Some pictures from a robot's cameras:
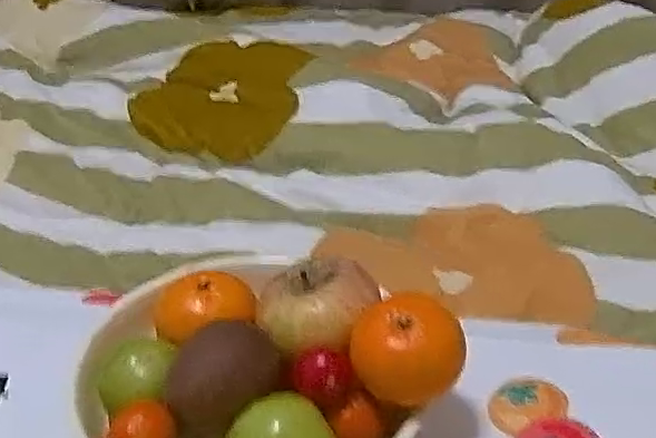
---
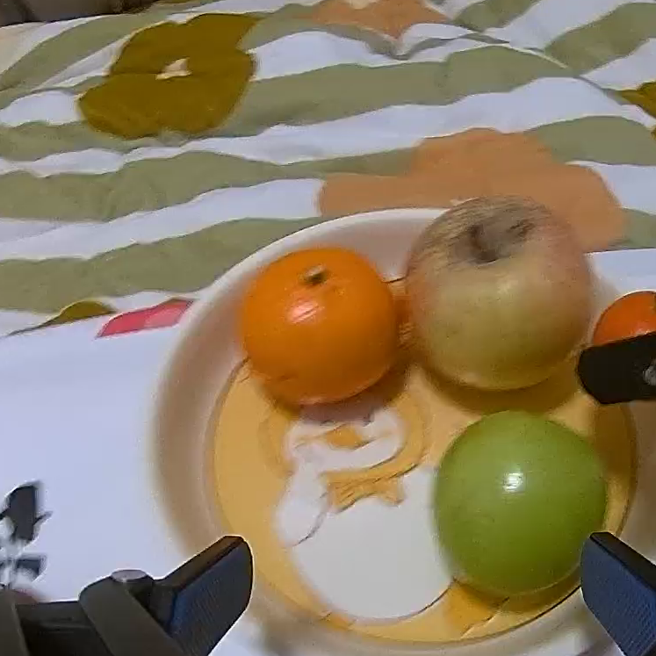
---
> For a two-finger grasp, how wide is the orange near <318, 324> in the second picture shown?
58 mm
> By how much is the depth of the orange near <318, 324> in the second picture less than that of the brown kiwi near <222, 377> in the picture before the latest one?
173 mm
